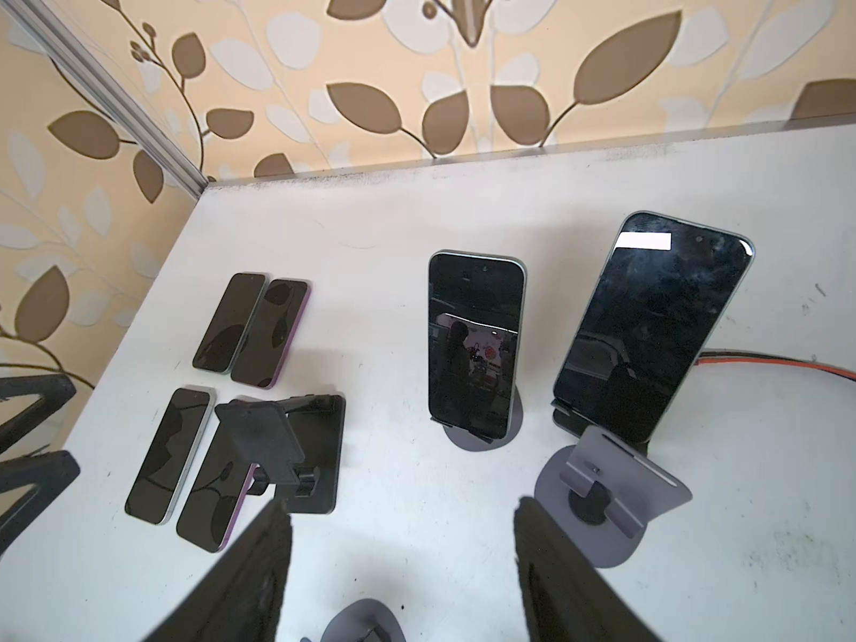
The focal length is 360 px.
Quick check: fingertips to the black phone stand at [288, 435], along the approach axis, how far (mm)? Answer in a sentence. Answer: Projected onto the approach axis, the distance from the fingertips to the black phone stand at [288, 435] comes to 176 mm.
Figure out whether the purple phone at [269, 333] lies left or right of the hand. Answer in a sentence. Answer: In the photo, the purple phone at [269, 333] is found to the left of the gripper.
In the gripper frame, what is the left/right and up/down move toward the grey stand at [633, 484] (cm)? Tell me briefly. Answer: Move 14.4 cm to the right and 9.9 cm down.
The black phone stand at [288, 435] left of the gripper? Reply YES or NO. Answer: YES.
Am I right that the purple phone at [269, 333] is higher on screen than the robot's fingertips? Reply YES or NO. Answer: YES.
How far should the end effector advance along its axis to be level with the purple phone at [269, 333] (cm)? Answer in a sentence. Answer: The purple phone at [269, 333] lies ahead of the gripper tips, along the gripper axis, by 36.9 cm.
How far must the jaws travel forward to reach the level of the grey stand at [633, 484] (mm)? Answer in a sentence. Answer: The forward distance from the fingertips along the gripper's pointing direction to the grey stand at [633, 484] is 93 mm.
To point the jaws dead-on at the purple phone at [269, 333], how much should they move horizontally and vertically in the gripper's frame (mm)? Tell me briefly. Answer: Shift 180 mm to the left and 156 mm down.
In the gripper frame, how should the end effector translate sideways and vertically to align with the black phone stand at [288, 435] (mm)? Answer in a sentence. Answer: The gripper should go 98 mm to the left and 144 mm down.
